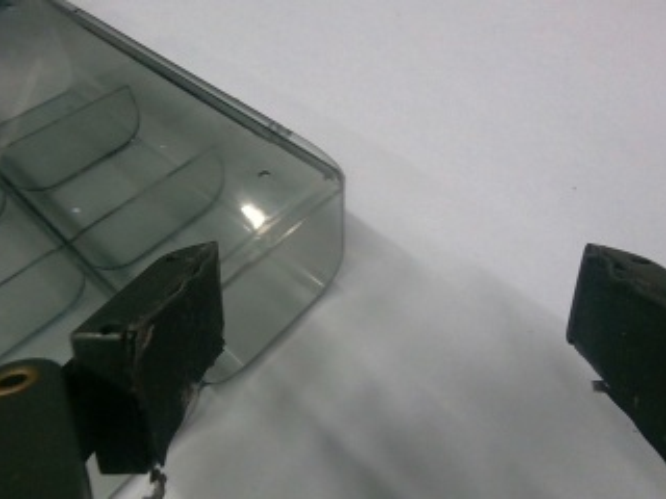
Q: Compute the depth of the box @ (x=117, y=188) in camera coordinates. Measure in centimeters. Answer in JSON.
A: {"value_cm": 19.1}
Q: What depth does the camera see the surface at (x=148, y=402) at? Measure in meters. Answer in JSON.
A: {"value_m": 0.068}
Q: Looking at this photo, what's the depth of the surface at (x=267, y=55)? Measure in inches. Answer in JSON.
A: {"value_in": 9.9}
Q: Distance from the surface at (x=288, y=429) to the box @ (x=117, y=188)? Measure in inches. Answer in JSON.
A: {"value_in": 4.9}
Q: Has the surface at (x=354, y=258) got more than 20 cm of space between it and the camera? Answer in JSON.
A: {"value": false}
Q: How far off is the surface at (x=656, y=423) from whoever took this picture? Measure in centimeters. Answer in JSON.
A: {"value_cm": 7.1}
